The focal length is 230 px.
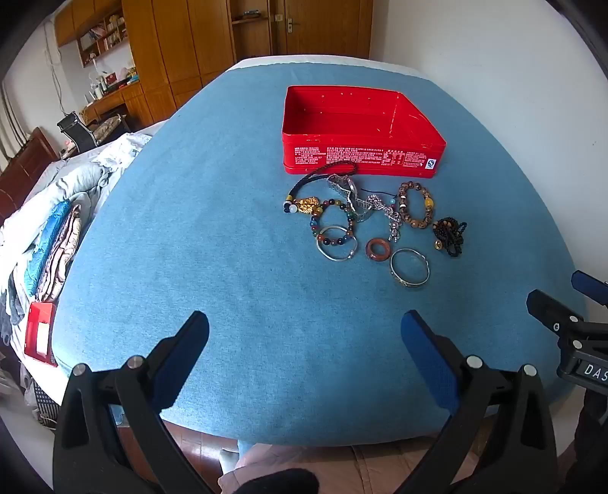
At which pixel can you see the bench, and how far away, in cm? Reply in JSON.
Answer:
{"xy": [228, 266], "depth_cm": 24.6}

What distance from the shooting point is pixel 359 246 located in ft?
0.85

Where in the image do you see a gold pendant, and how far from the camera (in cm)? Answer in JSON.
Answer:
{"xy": [307, 206], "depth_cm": 28.9}

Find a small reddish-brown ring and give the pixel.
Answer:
(377, 249)

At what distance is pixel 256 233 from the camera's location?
0.884ft

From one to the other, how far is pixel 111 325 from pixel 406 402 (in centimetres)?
33.3

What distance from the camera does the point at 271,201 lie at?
299 millimetres

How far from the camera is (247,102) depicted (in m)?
0.51

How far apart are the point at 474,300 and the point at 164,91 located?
2.79 meters

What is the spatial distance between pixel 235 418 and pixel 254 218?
0.734 ft

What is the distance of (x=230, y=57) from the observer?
1.51 metres

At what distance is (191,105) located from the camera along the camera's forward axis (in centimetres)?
54.9

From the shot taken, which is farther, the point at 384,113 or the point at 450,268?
the point at 384,113

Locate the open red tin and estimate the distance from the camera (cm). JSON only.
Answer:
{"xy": [360, 155], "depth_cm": 30.3}

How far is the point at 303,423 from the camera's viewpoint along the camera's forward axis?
0.16m

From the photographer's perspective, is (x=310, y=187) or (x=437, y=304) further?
(x=310, y=187)

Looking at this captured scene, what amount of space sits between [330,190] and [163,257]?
0.24 metres

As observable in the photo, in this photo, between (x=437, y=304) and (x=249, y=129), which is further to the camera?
(x=249, y=129)

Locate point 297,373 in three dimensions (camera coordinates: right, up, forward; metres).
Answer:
(-0.006, -0.110, 0.186)

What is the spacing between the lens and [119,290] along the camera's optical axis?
227mm

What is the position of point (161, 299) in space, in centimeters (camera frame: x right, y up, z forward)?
(-16.1, -5.6, 22.3)

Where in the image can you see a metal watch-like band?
[351, 197]

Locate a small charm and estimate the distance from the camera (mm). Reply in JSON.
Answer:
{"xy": [391, 217], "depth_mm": 274}
